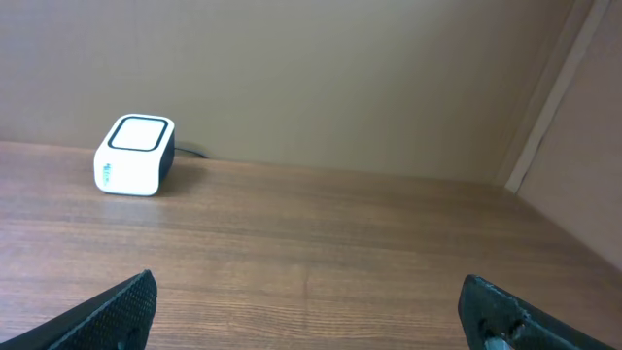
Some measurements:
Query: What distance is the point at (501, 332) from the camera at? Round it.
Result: 8 cm or so.
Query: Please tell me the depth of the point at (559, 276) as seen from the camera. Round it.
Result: Close to 44 cm.
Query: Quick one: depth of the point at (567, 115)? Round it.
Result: About 59 cm from the camera.
